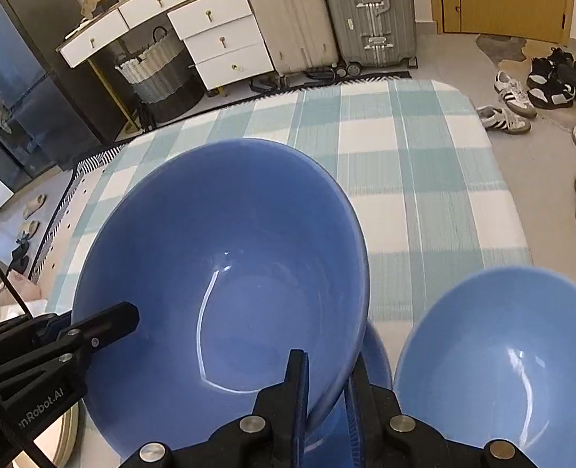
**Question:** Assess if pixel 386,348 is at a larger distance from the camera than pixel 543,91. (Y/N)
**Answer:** N.

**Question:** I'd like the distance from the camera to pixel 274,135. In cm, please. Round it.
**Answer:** 51 cm.

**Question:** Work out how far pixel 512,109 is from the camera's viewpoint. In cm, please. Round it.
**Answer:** 110 cm.

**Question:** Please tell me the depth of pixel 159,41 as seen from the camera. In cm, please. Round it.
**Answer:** 148 cm.

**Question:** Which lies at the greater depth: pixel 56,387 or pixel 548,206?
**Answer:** Pixel 548,206.

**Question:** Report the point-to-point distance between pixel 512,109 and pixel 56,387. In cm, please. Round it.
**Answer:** 157 cm.

